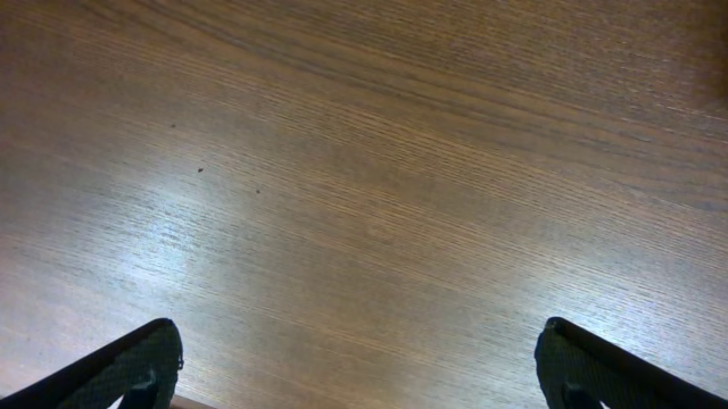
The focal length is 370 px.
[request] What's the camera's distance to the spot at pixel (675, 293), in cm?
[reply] 23.0 centimeters
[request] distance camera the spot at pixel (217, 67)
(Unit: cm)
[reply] 22.3 centimeters
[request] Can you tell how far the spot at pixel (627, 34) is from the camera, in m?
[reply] 0.186 meters
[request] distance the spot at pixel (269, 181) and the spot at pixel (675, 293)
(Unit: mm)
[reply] 268 millimeters
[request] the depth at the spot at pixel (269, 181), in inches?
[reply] 9.6 inches
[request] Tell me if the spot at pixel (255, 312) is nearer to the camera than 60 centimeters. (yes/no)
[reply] yes
